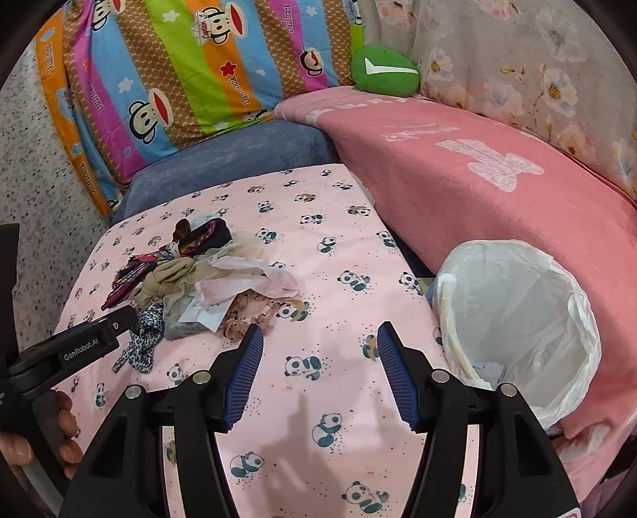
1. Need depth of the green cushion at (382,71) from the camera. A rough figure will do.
The depth of the green cushion at (382,71) is 0.90 m.
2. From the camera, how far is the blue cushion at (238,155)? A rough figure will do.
From the lens, the blue cushion at (238,155) is about 0.69 m away.
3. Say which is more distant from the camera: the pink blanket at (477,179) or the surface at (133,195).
Between the pink blanket at (477,179) and the surface at (133,195), the object deeper in the scene is the surface at (133,195).
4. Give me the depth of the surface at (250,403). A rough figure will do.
The range from the camera to the surface at (250,403) is 0.20 m.
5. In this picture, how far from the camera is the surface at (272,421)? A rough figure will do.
The distance from the camera to the surface at (272,421) comes out to 0.19 m.
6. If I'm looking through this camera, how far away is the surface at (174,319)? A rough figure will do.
The distance between the lens and the surface at (174,319) is 0.25 m.
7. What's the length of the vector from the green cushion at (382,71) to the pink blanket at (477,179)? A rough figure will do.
In the real scene, the green cushion at (382,71) and the pink blanket at (477,179) are separated by 0.97 m, point to point.
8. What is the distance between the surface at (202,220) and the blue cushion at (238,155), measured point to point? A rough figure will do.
The distance from the surface at (202,220) to the blue cushion at (238,155) is 0.49 m.
